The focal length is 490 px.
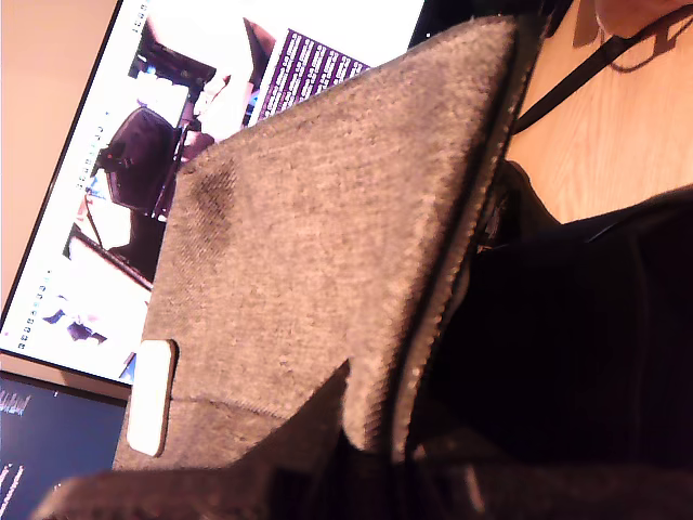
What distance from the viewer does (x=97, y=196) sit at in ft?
1.72

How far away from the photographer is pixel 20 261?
1.694ft

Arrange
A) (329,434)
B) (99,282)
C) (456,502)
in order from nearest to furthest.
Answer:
1. (456,502)
2. (329,434)
3. (99,282)

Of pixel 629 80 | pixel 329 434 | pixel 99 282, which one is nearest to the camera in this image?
pixel 329 434

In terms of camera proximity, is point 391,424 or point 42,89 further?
point 42,89

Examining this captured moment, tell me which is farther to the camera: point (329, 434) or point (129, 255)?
point (129, 255)

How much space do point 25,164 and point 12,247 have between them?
8.8 cm

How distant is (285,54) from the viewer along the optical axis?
1.815 feet

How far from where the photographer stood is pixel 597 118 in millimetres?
427

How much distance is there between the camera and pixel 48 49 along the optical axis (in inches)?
20.28

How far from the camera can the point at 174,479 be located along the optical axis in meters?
0.06

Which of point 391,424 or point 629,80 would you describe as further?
point 629,80

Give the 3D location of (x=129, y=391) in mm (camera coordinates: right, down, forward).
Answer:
(-245, 137, 537)

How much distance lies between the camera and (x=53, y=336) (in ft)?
1.72

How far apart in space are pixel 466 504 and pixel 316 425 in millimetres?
39

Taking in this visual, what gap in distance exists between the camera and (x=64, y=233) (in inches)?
20.48

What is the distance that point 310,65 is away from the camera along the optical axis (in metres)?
0.56

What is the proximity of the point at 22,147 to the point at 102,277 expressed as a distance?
0.16 metres

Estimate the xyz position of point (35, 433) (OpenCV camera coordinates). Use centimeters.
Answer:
(-31.7, 16.7, 48.8)

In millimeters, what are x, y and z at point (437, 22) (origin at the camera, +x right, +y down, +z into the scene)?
(103, -300, 606)

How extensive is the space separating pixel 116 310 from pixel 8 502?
0.20 m

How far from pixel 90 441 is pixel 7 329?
5.79 inches

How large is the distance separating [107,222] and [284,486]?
537mm
